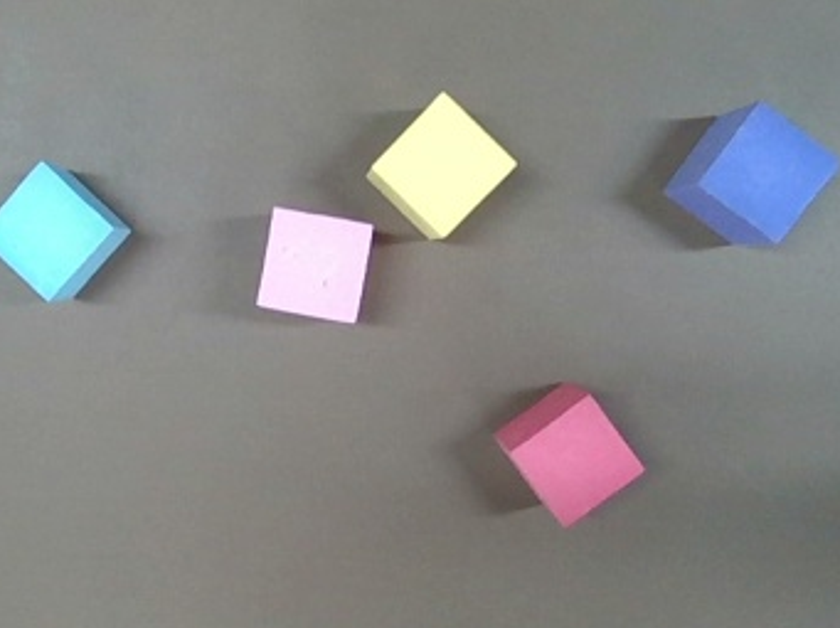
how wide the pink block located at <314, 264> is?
Approx. 60 millimetres
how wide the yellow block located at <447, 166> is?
Approx. 65 millimetres
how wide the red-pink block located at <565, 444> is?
Approx. 59 millimetres
